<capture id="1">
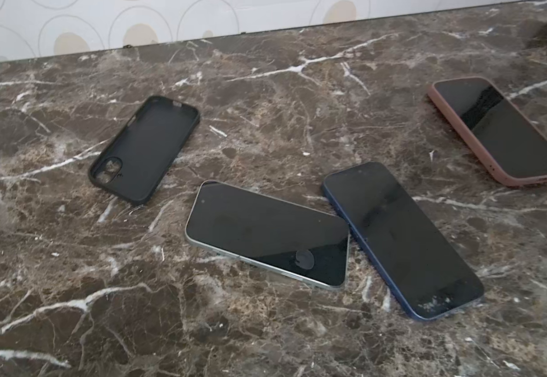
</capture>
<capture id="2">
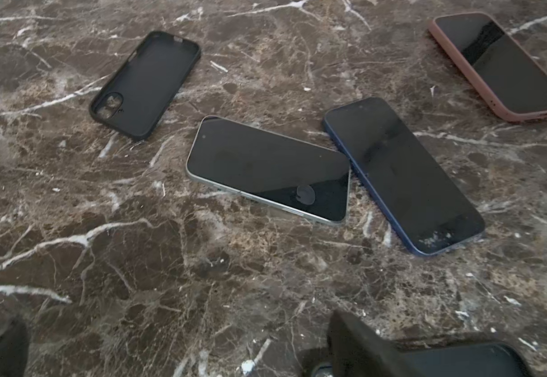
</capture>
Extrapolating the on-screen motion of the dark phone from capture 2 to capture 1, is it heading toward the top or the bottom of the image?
the bottom

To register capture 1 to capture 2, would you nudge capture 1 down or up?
up

